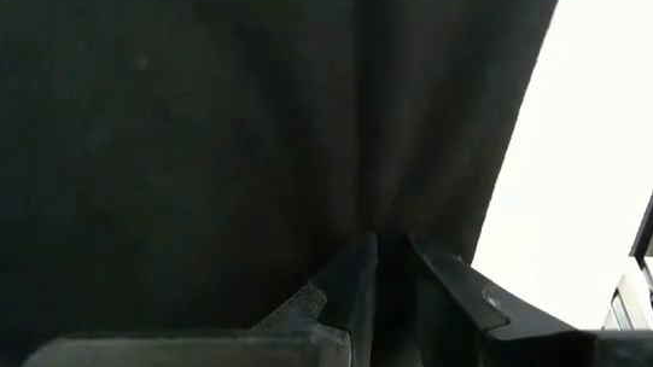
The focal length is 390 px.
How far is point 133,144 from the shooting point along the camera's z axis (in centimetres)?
9.5

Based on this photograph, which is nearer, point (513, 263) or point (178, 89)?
point (178, 89)

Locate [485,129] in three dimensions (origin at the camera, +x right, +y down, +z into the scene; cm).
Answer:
(4.2, -1.4, 10.1)

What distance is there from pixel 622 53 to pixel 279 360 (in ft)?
0.417

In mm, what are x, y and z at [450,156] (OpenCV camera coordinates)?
(33, -7, 101)

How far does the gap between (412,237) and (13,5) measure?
102 mm

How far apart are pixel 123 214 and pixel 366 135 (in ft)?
0.210

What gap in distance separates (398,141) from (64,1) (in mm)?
79

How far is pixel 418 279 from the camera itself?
8.7 cm

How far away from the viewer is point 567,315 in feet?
0.468

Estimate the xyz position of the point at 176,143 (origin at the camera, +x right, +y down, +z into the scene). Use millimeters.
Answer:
(-36, -10, 96)

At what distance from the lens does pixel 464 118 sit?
0.099m

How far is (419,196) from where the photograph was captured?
10.3cm

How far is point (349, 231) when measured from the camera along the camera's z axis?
0.105 meters

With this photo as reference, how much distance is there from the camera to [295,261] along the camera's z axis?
0.109 m

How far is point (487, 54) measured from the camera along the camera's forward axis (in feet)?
0.313

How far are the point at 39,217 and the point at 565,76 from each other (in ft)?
0.474

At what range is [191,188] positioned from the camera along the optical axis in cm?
10.0

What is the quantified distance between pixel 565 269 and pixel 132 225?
0.460 feet
